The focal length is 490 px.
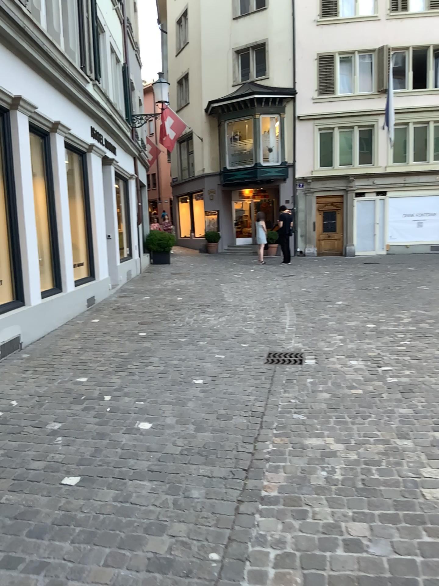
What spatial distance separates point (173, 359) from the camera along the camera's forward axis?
4672 mm

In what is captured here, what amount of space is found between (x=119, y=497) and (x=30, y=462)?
2.21 feet

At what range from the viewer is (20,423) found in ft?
10.6

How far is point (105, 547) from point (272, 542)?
2.25 feet

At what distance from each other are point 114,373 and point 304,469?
7.10 feet

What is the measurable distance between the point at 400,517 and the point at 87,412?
2.13 meters

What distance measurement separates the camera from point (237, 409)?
3453 mm

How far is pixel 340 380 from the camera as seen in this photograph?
3980 millimetres

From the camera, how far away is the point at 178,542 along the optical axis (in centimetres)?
203

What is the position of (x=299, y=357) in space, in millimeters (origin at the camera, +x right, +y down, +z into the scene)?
(772, 672, 4648)

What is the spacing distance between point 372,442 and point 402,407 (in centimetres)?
58

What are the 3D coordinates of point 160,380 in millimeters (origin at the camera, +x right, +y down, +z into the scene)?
(-490, 782, 4082)

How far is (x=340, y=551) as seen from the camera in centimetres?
193

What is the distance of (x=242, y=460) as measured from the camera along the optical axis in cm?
272

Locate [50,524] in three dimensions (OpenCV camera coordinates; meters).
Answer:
(-0.74, 1.05, 2.16)

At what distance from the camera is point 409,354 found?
447 centimetres

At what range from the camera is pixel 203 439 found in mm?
2980
